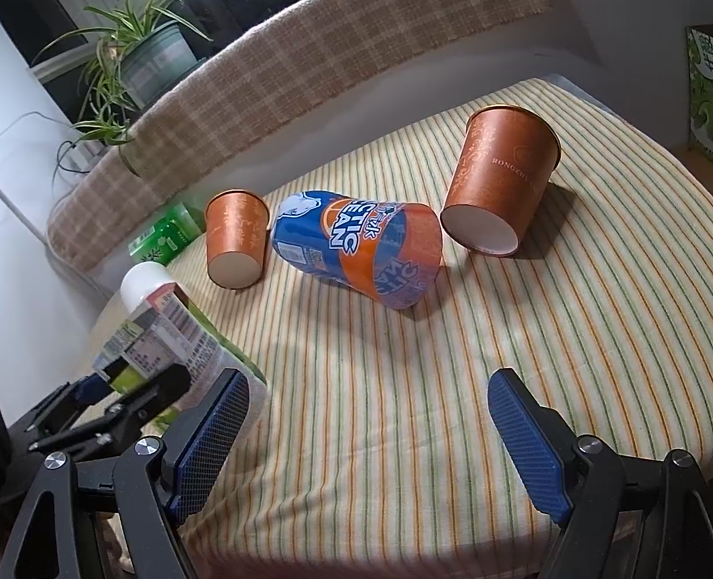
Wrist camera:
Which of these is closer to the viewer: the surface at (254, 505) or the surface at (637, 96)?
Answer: the surface at (254, 505)
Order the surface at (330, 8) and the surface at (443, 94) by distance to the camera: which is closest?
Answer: the surface at (330, 8)
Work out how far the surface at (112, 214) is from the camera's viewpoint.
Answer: 49.4 cm
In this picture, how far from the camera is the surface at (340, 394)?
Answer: 21.5 cm
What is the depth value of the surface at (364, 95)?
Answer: 40.1 cm
